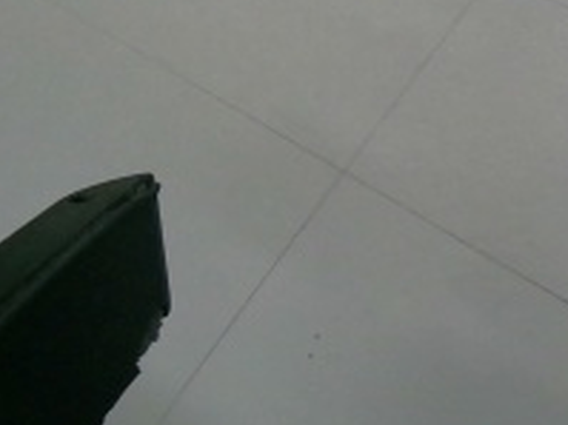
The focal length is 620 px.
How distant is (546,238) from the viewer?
173 millimetres

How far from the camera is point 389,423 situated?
0.168 metres

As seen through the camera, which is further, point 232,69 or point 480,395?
point 232,69

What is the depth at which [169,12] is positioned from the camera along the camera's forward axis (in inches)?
9.44

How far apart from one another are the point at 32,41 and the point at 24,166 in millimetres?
53

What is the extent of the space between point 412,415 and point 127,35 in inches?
6.60

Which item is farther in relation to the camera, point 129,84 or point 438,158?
point 129,84

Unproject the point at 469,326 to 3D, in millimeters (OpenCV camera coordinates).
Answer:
(52, 32, 171)

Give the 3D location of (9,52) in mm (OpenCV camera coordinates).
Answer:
(-100, -60, 251)

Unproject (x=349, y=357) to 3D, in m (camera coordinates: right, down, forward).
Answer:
(0.019, 0.041, 0.177)

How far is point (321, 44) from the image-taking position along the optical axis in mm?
218

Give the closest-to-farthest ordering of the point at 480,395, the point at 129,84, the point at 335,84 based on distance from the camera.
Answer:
the point at 480,395 < the point at 335,84 < the point at 129,84

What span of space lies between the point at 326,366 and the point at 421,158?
0.226ft

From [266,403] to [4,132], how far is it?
0.135 meters

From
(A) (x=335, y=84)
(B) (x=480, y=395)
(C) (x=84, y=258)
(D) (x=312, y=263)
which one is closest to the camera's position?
(C) (x=84, y=258)

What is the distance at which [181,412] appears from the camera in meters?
0.185

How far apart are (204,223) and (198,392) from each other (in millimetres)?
50

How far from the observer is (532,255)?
0.567 ft

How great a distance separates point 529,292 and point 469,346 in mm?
23

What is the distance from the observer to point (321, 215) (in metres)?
0.195

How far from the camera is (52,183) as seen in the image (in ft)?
0.736

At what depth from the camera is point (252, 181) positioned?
20.5 centimetres

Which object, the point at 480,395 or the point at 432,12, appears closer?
the point at 480,395
